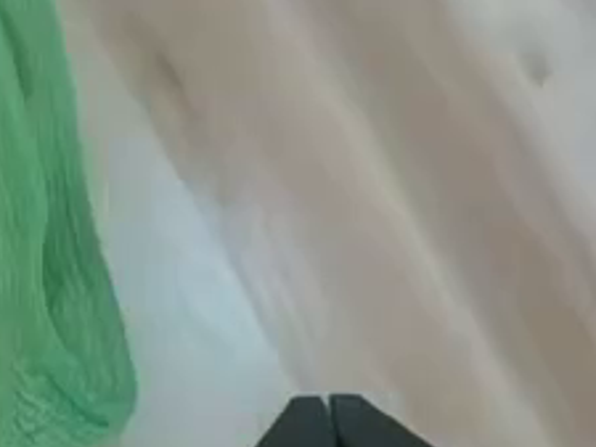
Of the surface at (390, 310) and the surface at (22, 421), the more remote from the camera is the surface at (390, 310).
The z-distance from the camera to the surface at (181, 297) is 17.9 cm.
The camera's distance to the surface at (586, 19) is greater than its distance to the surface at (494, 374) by 3.5 cm.
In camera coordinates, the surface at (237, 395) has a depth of 17.7 cm.
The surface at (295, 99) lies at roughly 20.0 cm from the camera.
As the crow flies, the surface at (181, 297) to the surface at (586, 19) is 13.0 cm.
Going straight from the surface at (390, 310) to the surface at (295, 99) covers 5.3 cm.
